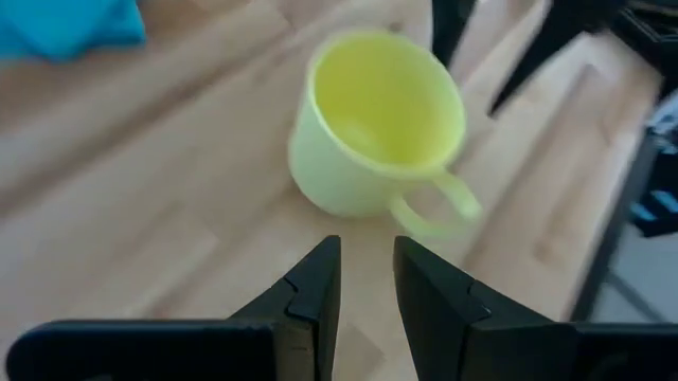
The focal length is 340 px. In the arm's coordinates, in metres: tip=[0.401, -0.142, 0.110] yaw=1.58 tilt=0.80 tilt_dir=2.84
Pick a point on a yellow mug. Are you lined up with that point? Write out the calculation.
Yellow mug: pixel (377, 137)
Spot straight below the gripper: (298, 297)
Gap right in the picture ≈ 0.044 m
Gap up in the picture ≈ 0.108 m
Picture right, in the arm's axes = (cos(yaw), sin(yaw)) = (cos(1.58), sin(1.58)) = (-0.009, 1.000)
Picture up, in the arm's axes = (-sin(yaw), cos(yaw)) = (-1.000, -0.009)
Move = gap right × picture right + gap up × picture up = 0.044 × (-0.009, 1.000) + 0.108 × (-1.000, -0.009) = (-0.108, 0.043) m
Target = tip + move = (0.401, -0.142) + (-0.108, 0.043) = (0.293, -0.099) m
Length of the move = √((-0.108)² + 0.043²) = 0.116 m
Lined up (within 0.02 m)? 0.116 ≥ 0.02, so no
